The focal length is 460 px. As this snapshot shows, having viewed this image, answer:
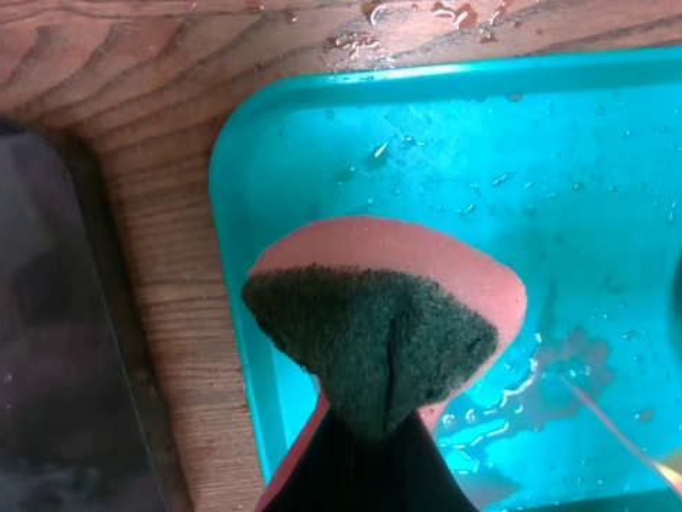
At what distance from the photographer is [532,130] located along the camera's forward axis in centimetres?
22.4

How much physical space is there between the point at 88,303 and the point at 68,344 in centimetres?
2.7

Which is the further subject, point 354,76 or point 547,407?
point 547,407

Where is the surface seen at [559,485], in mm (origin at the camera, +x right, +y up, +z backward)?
(149, -157, -304)

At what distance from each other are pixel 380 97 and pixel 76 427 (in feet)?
0.804

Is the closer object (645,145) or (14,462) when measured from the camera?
(645,145)

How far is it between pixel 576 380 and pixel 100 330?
10.83 inches

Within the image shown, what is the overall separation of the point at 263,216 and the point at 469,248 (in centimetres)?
10.8

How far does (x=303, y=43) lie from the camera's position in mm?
211

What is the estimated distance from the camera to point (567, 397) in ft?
0.915

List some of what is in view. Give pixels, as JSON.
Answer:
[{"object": "pink sponge", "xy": [382, 334]}]

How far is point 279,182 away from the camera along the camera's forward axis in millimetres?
228

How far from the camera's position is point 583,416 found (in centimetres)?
28.4

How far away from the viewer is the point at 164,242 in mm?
239

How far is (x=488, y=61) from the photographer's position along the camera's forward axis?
0.206 metres

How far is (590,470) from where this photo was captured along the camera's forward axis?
300mm

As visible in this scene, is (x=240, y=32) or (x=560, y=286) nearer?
(x=240, y=32)

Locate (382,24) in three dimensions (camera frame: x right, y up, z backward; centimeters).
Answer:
(1.9, 10.6, -21.0)
